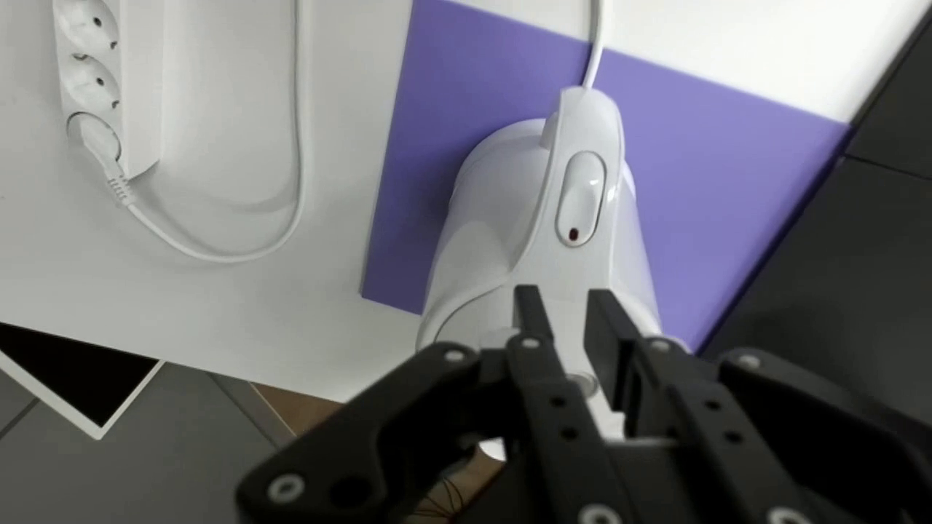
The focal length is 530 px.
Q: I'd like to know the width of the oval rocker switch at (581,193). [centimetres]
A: 1.7cm or so.
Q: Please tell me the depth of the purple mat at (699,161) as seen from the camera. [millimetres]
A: Close to 371mm.
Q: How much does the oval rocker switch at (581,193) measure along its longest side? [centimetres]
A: Around 3.9cm long.
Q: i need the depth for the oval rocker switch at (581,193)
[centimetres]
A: About 21.7cm from the camera.
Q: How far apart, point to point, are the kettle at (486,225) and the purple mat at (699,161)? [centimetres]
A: ~18.7cm
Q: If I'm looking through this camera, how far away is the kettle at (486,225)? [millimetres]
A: I'd say 274mm.
